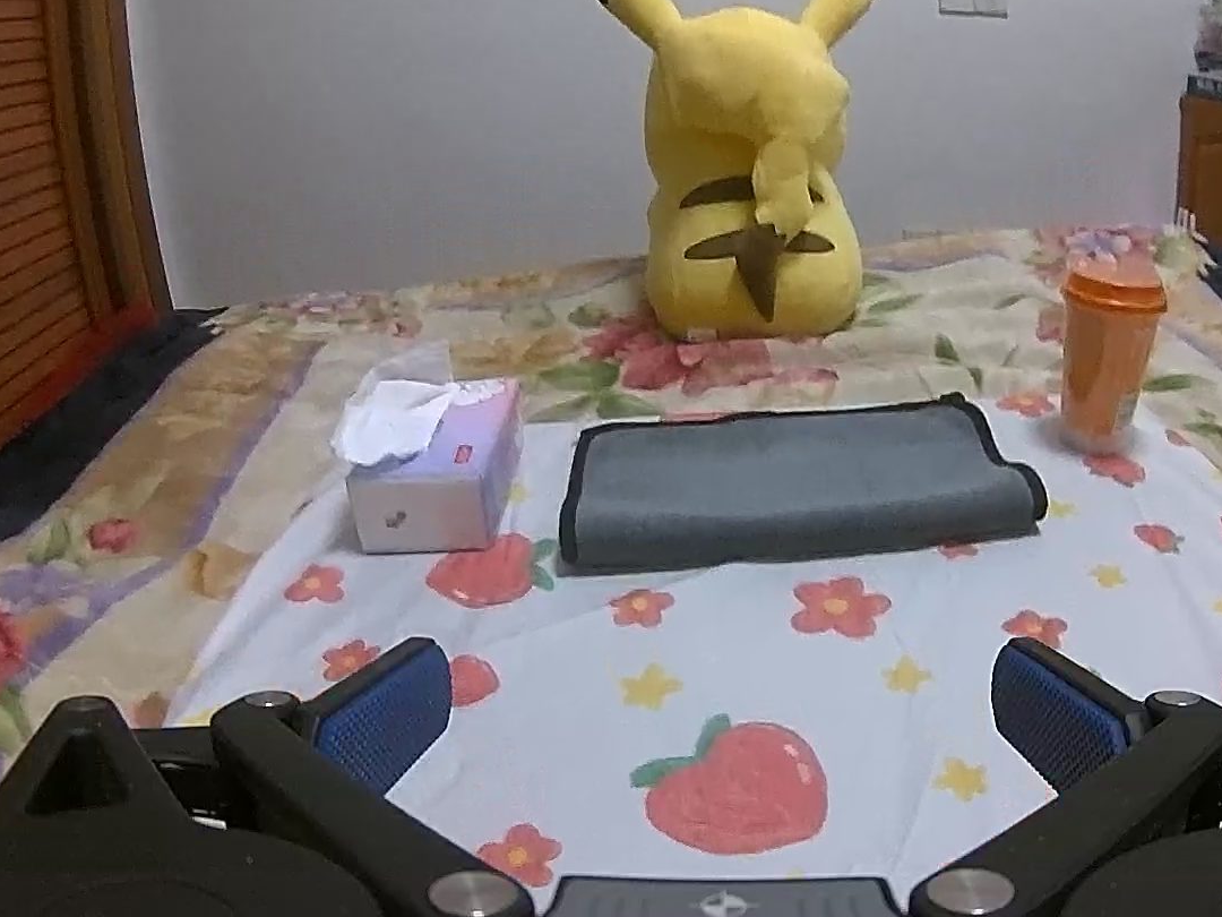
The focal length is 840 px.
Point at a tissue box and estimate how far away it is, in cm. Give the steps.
Location: (439, 497)
Opposite edges: (428, 443), (479, 548)
Size in the image = √((479 − 428)² + (548 − 443)²) = 117 px
True size ≈ 7.3 cm
Depth = focal length × true size ÷ size in the image = 840 × 7.3 ÷ 117 = 52.4 cm
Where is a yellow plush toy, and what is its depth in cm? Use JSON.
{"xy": [754, 247], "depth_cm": 82.0}
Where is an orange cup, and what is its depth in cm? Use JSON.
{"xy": [1112, 298], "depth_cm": 55.5}
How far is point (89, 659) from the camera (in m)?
0.398
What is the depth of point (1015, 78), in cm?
178.6
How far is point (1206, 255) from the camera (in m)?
1.096
